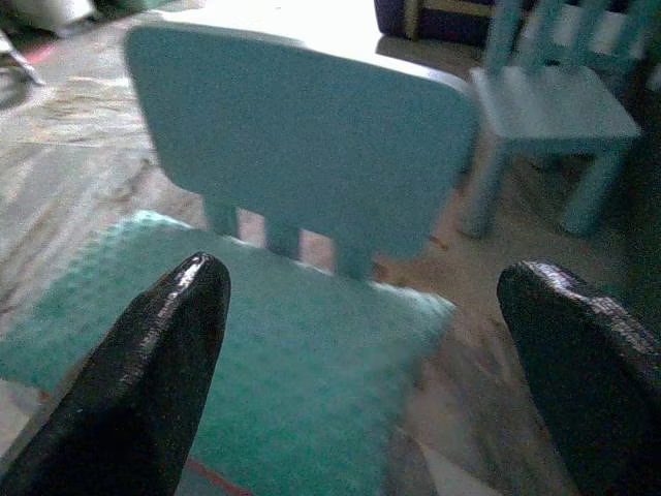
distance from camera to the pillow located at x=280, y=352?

0.384 metres

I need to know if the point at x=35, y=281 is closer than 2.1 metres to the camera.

yes

